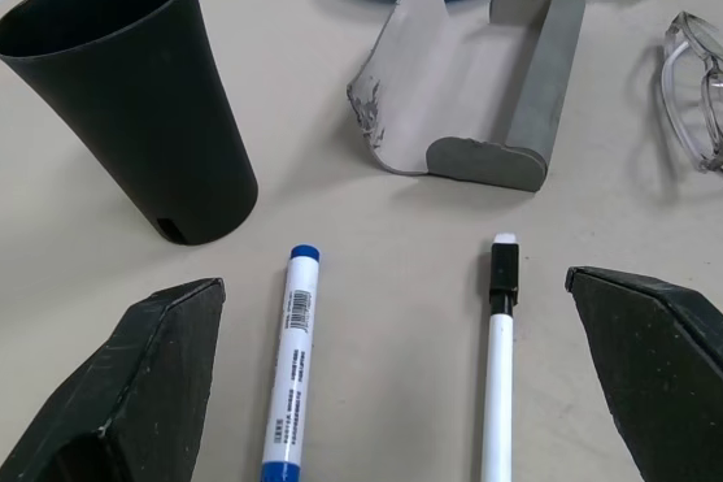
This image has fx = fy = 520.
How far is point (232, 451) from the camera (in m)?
0.182
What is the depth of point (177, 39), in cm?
17.9
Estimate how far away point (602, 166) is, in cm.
23.5
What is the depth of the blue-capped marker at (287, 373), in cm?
18.9
